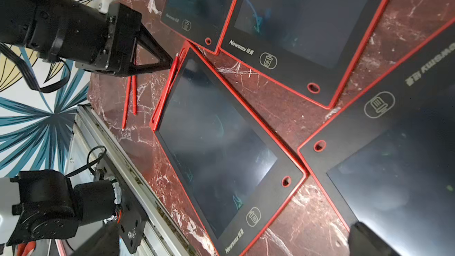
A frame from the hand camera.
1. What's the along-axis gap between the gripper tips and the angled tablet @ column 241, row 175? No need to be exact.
12 cm.
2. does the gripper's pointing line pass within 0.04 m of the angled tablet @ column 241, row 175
Nope.
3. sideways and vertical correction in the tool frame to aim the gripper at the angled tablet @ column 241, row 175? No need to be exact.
Right: 1 cm; down: 9 cm.
